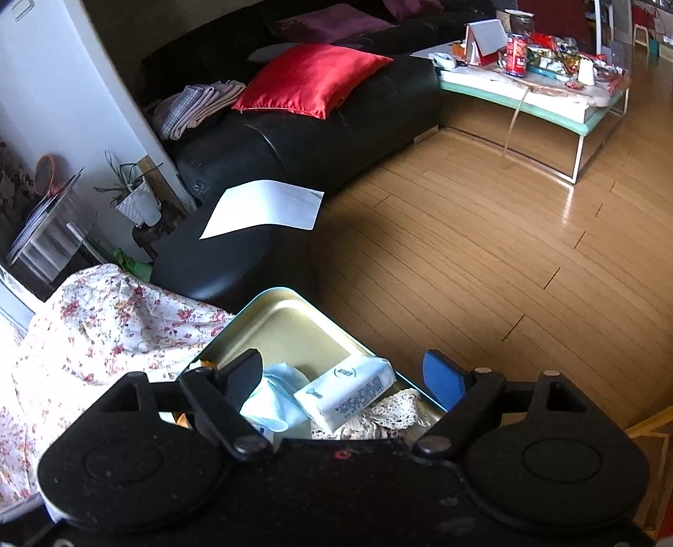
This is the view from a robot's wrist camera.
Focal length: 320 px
The white tissue pack @ column 337, row 396, length end to end?
Options: 0.141 metres | 0.037 metres | 0.072 metres | 0.019 metres
Answer: 0.072 metres
